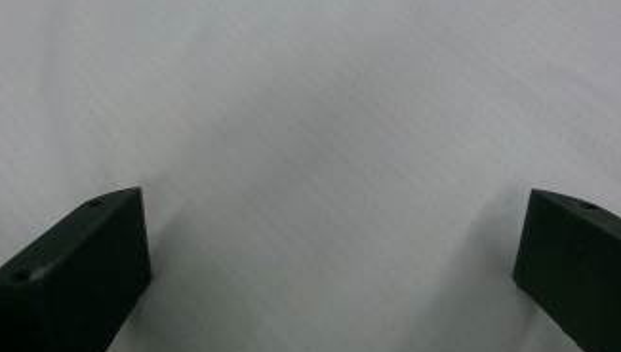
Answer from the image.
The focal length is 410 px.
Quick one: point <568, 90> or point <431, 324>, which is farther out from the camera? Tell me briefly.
Farther: point <568, 90>
